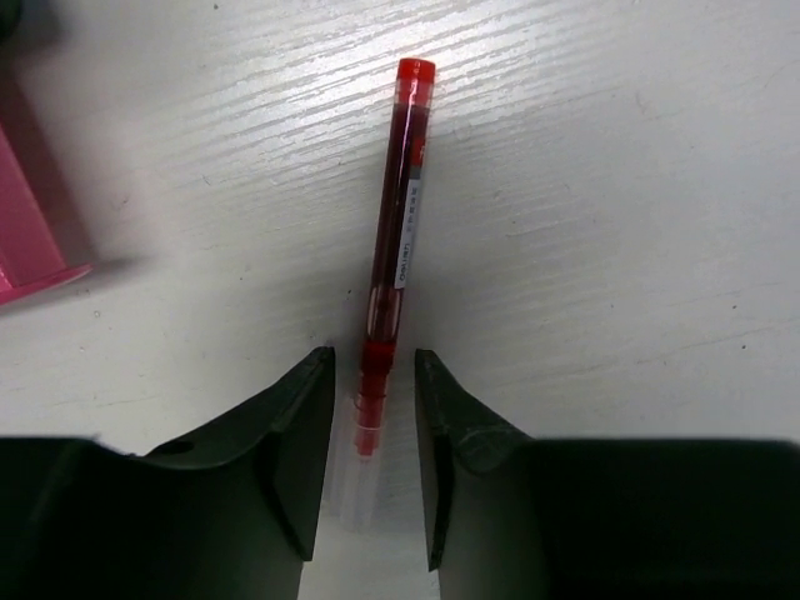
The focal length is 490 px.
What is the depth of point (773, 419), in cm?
15.4
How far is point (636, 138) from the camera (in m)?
0.13
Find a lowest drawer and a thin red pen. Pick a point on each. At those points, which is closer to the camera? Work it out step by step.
Lowest drawer: at (25, 225), depth: about 10.7 cm
Thin red pen: at (400, 213), depth: about 13.4 cm
Comparison: 10.7 < 13.4
Answer: lowest drawer
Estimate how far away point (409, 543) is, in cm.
17.4
